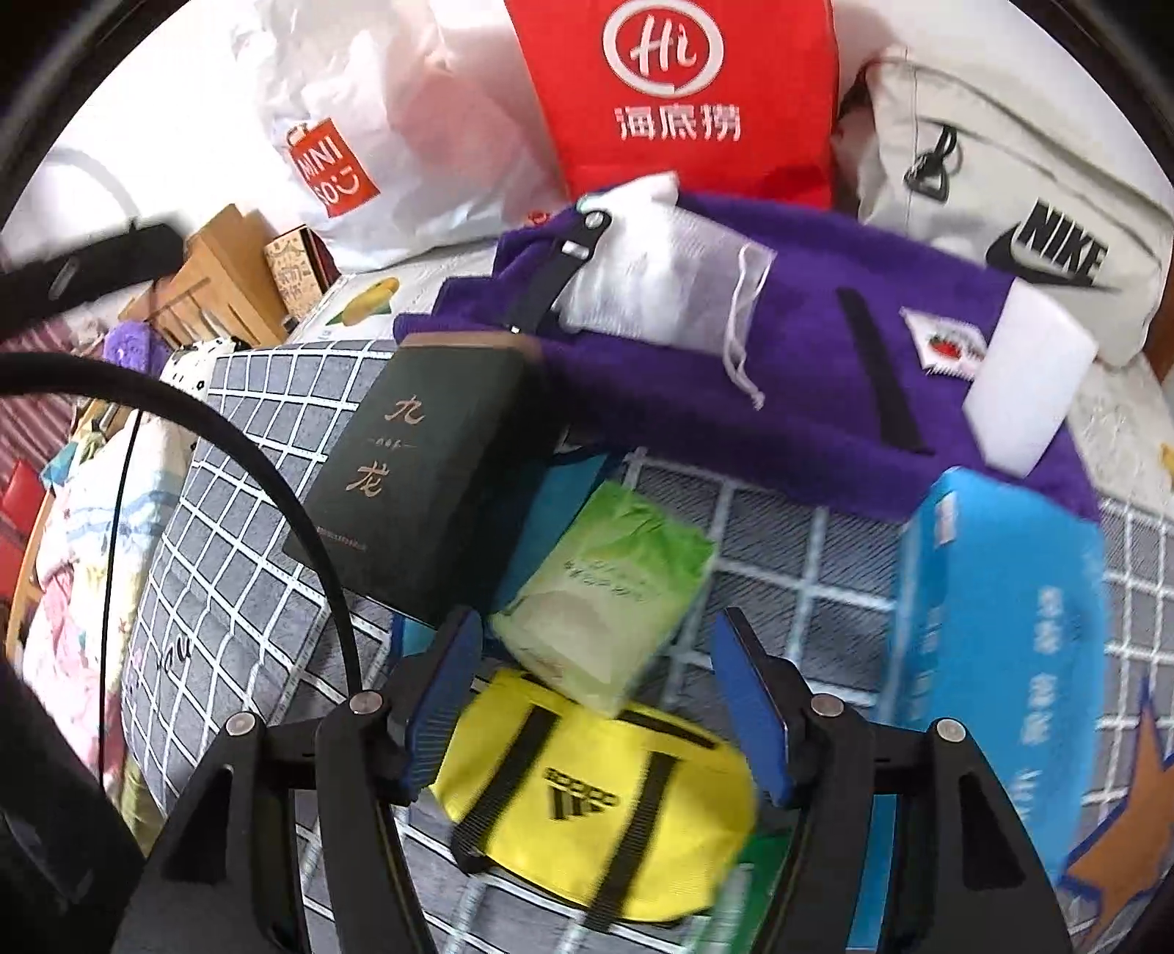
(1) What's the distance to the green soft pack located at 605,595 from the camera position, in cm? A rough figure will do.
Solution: It's 15 cm away.
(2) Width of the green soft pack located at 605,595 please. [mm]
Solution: The green soft pack located at 605,595: about 52 mm.
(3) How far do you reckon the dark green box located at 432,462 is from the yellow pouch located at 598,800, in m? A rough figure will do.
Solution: Somewhere around 0.13 m.
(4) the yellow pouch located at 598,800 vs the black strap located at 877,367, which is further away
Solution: That's the black strap.
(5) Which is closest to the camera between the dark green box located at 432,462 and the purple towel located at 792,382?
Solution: The dark green box is closer to the camera.
